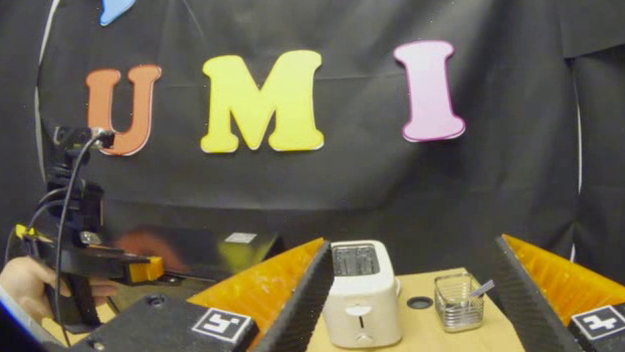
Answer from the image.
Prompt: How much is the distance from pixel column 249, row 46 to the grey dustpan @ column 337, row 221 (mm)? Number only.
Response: not found

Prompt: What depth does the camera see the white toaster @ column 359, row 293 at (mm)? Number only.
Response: 479

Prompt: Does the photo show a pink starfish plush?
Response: no

